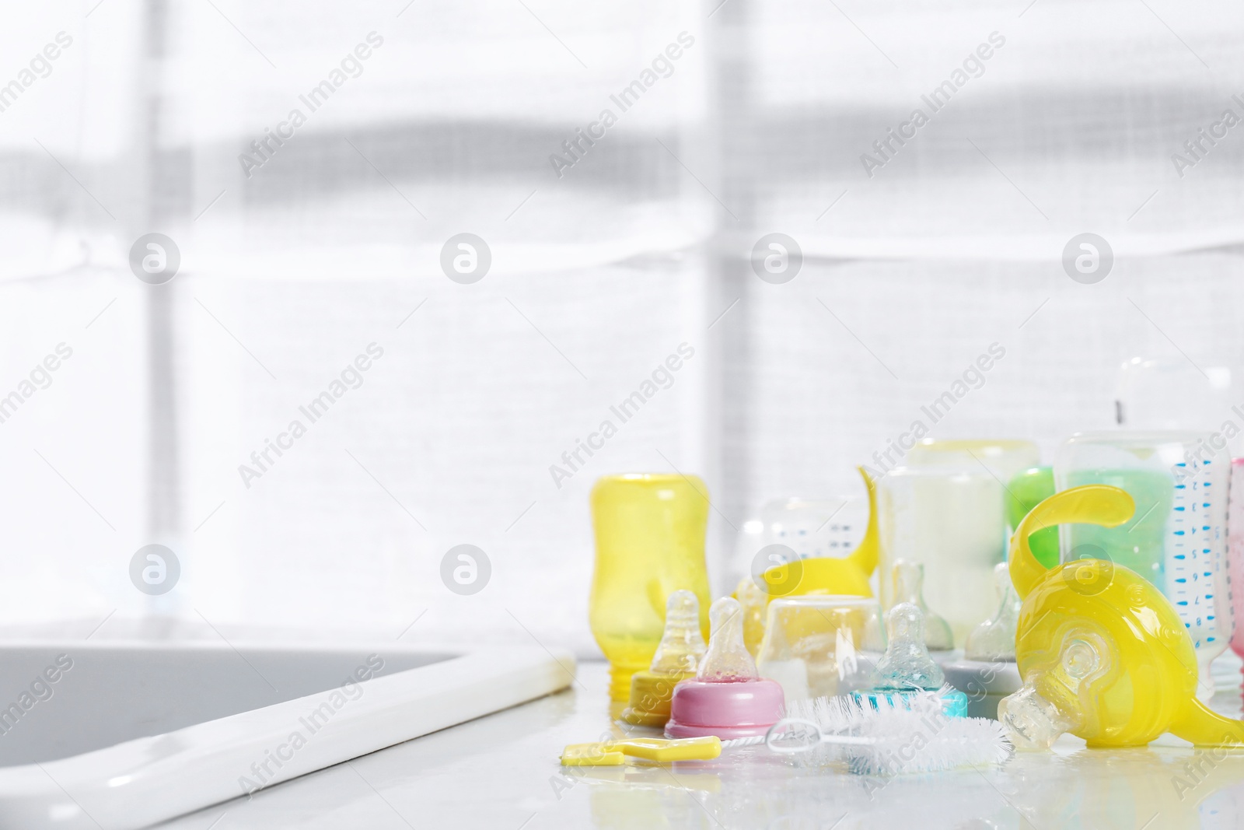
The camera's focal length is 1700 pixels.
est. distance the clear bottle with blue scale at (1161, 522) to the yellow baby bottle at (644, 565)	27.4 centimetres.
est. distance the pink bottle cap at (725, 686) to the clear bottle cap at (998, 625)	14.4 centimetres.
estimated depth of the clear bottle cap at (998, 625)	81.8 centimetres.
